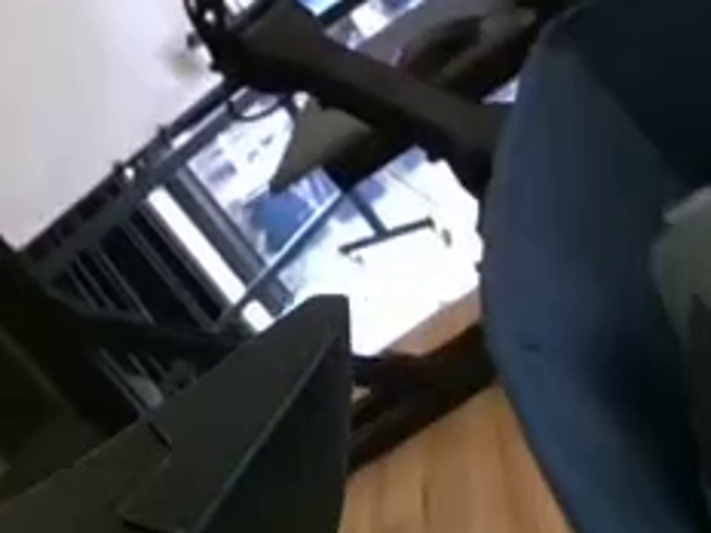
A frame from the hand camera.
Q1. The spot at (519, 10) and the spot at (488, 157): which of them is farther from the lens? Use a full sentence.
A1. Of the spot at (519, 10) and the spot at (488, 157), the one sitting further away is the spot at (519, 10).

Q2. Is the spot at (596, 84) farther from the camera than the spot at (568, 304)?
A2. Yes

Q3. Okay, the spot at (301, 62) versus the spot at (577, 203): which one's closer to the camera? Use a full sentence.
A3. Depth-wise, of the spot at (301, 62) and the spot at (577, 203), the nearer is the spot at (577, 203).

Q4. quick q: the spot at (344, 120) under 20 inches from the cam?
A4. No

